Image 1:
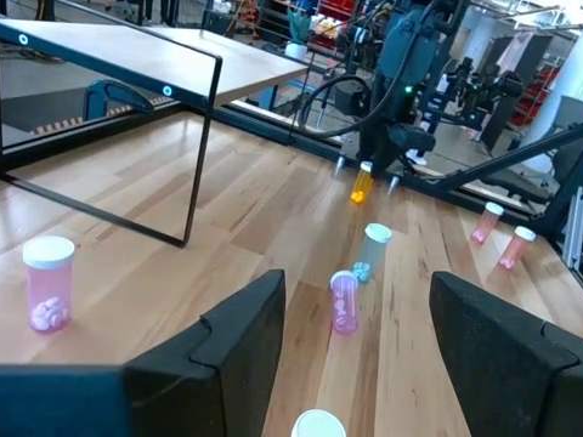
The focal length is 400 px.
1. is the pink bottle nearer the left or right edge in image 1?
left
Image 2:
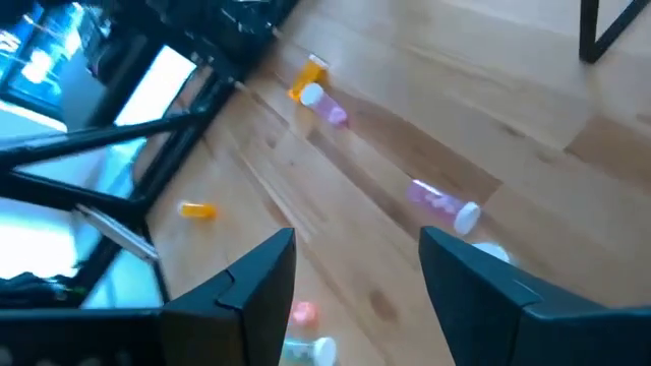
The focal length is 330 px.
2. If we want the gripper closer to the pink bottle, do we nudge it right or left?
right
